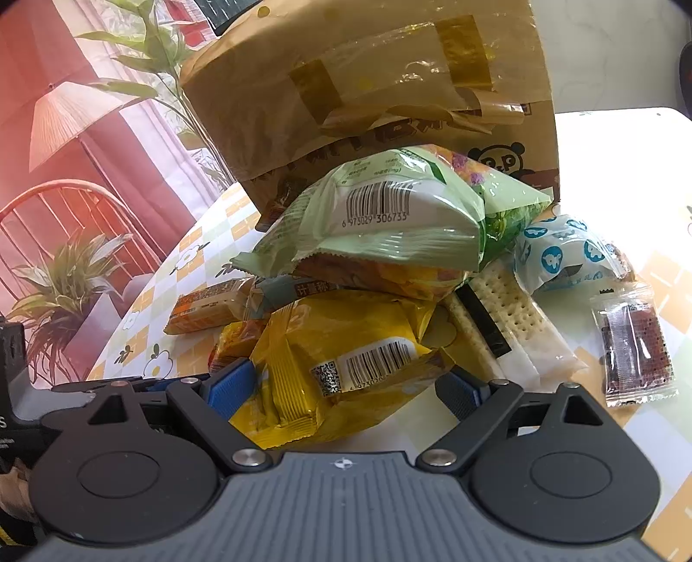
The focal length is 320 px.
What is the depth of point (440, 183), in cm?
11.7
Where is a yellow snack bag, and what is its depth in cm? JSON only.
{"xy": [337, 359], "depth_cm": 12.5}
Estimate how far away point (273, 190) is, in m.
0.297
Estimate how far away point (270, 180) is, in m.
0.287
